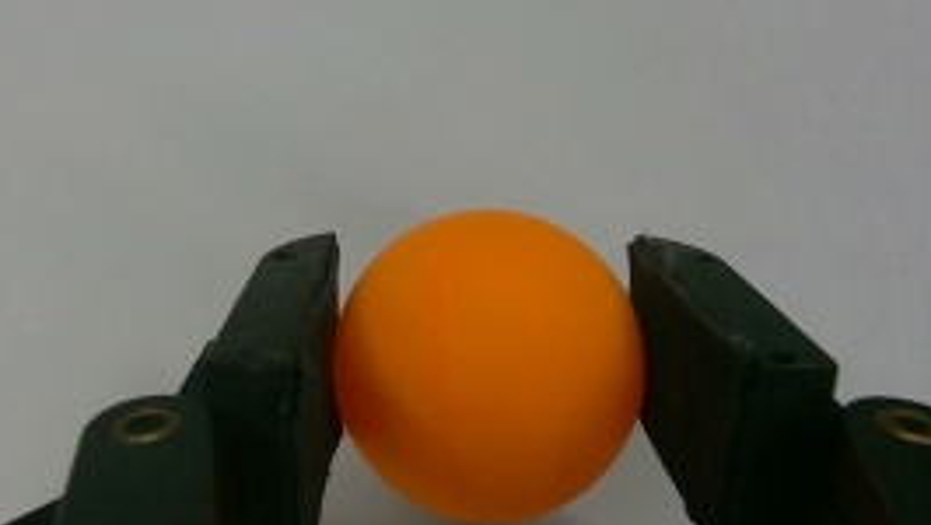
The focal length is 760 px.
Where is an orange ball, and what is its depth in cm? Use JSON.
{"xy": [488, 330], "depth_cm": 8.0}
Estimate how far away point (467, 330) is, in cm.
8.0
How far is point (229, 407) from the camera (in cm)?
7.2
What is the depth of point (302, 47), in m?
0.182
